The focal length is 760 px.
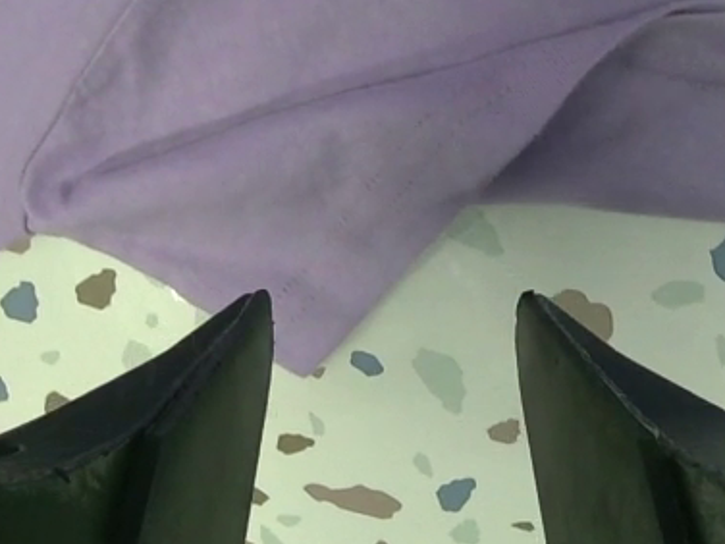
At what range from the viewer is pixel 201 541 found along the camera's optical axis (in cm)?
9.9

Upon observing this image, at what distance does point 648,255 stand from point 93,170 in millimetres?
150

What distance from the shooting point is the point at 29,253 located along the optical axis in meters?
0.237

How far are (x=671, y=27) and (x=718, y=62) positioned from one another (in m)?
0.012

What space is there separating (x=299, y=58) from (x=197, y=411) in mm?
109

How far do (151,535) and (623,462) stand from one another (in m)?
0.049

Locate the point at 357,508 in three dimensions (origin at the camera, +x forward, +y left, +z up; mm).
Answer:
(243, 1, -73)

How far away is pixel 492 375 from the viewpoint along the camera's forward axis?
20.4 cm

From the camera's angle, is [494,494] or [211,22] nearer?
[211,22]

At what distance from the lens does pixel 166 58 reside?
0.191m

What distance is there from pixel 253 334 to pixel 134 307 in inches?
4.55

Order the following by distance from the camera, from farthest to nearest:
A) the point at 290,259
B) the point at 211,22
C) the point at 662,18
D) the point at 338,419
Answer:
the point at 338,419, the point at 290,259, the point at 211,22, the point at 662,18

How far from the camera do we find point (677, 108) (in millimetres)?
157

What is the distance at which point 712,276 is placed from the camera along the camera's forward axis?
6.77 inches

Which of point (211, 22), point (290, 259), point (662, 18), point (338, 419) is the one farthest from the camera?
point (338, 419)

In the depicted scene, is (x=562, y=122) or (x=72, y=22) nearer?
(x=562, y=122)

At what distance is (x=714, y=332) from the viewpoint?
0.585 ft

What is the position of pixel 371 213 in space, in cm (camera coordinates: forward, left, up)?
(19.2, -0.2, 1.5)

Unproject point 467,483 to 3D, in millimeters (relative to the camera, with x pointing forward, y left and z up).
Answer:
(224, -31, -61)

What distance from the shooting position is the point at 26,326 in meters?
0.253

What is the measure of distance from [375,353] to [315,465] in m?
0.050

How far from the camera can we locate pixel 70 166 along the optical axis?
21.6 cm
